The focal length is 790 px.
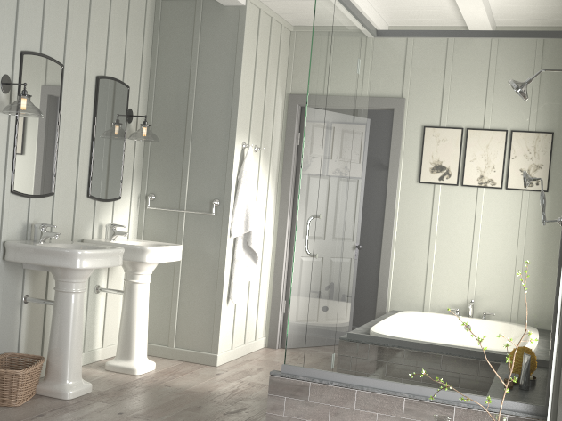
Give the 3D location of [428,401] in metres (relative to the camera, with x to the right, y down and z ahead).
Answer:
(0.65, 0.84, 3.45)

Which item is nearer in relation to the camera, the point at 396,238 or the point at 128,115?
the point at 396,238

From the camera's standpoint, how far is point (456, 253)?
3465 mm

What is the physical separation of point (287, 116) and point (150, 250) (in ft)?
6.93

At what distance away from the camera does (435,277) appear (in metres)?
3.49

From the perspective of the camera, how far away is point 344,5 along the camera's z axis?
3656 mm

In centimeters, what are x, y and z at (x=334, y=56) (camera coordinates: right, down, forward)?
(25, -71, 367)

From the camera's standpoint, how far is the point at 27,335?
4.89m

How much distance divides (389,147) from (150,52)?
3046 mm

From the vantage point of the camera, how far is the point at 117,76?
18.5ft

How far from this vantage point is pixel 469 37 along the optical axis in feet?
11.4

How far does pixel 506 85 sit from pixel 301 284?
50.3 inches

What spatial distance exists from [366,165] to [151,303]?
9.69 ft

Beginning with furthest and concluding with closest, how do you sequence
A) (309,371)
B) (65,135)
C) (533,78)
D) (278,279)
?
(278,279) > (65,135) > (309,371) > (533,78)

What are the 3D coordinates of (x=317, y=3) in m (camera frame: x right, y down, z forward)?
(0.17, -0.97, 3.70)

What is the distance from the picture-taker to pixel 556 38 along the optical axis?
335 centimetres

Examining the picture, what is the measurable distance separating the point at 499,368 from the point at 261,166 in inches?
131

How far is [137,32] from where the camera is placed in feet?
19.2

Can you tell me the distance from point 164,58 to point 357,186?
293cm

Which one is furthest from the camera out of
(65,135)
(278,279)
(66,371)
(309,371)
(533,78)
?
(278,279)

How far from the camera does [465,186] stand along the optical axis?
3459 millimetres

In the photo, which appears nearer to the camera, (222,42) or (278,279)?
(222,42)

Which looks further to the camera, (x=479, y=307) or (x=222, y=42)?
(x=222, y=42)
